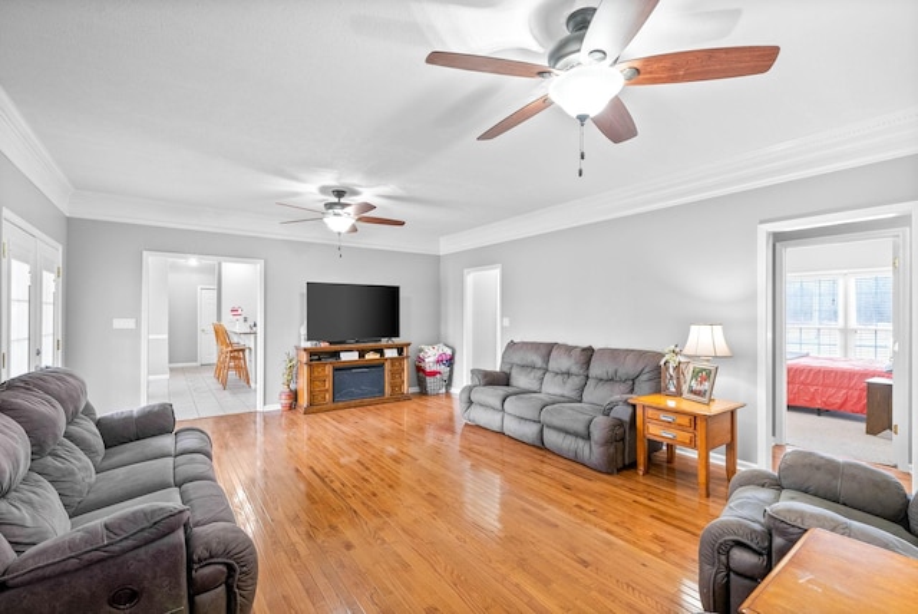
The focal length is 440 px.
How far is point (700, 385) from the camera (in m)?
3.57
